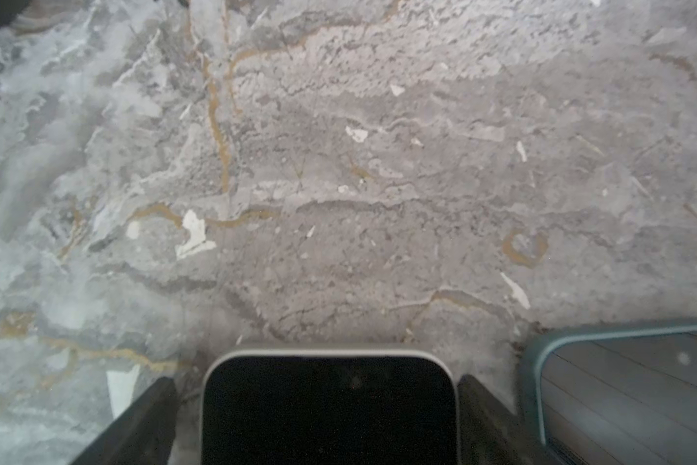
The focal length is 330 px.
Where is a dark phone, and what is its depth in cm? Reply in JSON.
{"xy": [319, 430], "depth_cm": 8.9}
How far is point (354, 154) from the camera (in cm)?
10.6
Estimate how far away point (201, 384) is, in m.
0.10
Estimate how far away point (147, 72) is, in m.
0.11
